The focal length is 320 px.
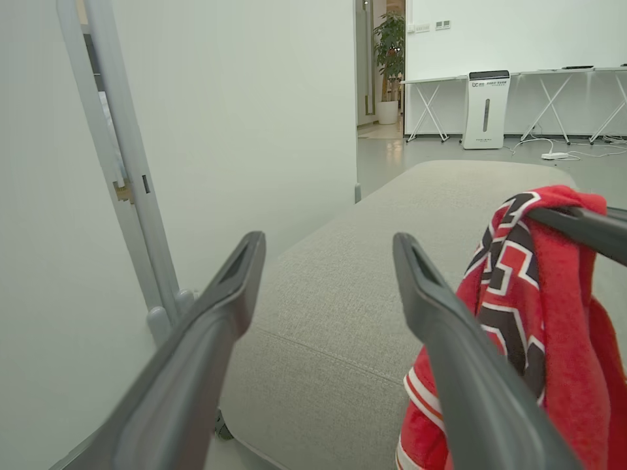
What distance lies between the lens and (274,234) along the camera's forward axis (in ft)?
3.145

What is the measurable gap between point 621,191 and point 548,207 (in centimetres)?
253.7

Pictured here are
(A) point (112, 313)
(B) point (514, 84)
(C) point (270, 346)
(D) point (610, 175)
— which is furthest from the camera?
(B) point (514, 84)

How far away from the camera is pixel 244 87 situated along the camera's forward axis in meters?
0.774

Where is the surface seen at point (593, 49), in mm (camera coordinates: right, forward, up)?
(2510, 2654, 1666)

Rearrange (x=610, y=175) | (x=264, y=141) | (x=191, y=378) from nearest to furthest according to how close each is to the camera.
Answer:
1. (x=191, y=378)
2. (x=264, y=141)
3. (x=610, y=175)

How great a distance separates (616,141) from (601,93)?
481mm

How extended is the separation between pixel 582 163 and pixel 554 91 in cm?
96.2

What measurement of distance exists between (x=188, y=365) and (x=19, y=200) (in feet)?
1.800

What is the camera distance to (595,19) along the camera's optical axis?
2.562m

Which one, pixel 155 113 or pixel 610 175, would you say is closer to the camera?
pixel 155 113

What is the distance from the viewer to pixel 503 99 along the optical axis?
294.7 centimetres

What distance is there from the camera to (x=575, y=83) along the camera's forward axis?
2860mm

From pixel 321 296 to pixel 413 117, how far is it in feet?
12.856

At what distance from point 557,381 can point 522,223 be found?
3.08 inches

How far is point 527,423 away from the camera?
52 millimetres

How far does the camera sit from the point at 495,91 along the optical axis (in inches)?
116.33

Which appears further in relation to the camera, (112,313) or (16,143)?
(112,313)

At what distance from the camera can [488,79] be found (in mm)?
2939

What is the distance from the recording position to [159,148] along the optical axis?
61.3 cm

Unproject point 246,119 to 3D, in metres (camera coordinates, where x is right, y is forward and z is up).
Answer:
(-0.166, 0.794, 0.288)

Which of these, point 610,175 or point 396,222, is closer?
point 396,222

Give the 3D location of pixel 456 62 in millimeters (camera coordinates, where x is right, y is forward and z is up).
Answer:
(1537, 3303, 1850)
